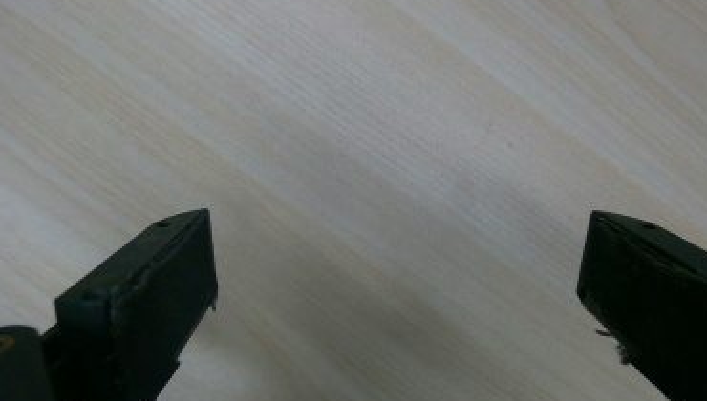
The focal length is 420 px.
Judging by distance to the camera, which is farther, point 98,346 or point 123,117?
point 123,117

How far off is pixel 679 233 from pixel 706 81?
0.215 ft

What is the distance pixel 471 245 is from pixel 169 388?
0.104m

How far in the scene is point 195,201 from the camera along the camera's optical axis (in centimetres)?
13.1

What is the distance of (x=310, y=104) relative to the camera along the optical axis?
0.463 ft

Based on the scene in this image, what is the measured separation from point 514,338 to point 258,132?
0.358ft

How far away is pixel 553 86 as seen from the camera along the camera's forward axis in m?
0.155

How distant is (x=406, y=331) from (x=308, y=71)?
0.304 feet

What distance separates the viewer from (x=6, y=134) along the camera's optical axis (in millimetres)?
127

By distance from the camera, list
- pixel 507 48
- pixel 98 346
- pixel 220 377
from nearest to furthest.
1. pixel 98 346
2. pixel 220 377
3. pixel 507 48

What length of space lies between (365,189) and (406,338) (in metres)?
0.050

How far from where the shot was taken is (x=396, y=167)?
142mm

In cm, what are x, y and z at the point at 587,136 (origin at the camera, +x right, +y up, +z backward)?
(8.8, 2.4, -15.4)

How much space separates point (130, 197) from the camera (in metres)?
0.129

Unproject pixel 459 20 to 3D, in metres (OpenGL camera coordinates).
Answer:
(0.040, 0.067, -0.154)

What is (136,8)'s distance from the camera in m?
0.139

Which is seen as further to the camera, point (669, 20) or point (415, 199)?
point (669, 20)

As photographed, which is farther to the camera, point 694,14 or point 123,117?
point 694,14

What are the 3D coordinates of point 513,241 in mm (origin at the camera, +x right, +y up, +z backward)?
(55, -14, -143)

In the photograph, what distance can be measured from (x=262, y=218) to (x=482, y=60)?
0.098 m

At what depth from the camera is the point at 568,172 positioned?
150 mm

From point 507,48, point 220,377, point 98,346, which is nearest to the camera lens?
point 98,346

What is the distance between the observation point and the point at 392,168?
141mm
